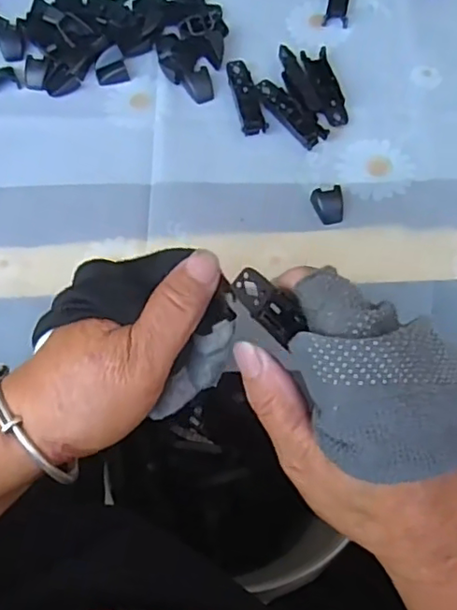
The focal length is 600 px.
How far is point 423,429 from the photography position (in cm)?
22.9

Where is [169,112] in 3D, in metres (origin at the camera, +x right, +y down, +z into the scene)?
(-0.041, -0.134, 0.425)

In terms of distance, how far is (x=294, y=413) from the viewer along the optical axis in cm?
24.4

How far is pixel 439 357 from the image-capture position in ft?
0.795

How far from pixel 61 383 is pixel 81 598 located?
0.153 metres

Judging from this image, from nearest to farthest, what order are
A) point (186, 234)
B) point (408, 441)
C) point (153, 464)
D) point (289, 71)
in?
point (408, 441), point (186, 234), point (289, 71), point (153, 464)

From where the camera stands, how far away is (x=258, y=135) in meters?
0.416

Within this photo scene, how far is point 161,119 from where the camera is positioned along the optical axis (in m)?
0.423

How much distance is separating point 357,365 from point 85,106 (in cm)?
30.1

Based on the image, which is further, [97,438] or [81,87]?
[81,87]

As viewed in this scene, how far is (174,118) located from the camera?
1.388 feet

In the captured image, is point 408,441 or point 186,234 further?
point 186,234

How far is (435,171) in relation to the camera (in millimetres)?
403

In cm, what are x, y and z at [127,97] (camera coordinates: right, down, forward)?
(-7.1, -14.6, 42.9)

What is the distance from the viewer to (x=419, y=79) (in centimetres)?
43.3

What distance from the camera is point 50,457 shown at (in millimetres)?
246

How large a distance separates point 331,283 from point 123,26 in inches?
11.82

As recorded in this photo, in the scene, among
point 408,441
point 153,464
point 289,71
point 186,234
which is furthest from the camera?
point 153,464

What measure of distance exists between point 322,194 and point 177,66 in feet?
0.478

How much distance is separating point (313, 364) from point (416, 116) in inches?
10.47

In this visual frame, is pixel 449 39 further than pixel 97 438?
Yes

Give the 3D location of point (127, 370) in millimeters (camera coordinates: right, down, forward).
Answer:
(-40, 26, 239)

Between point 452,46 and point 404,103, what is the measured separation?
0.068m
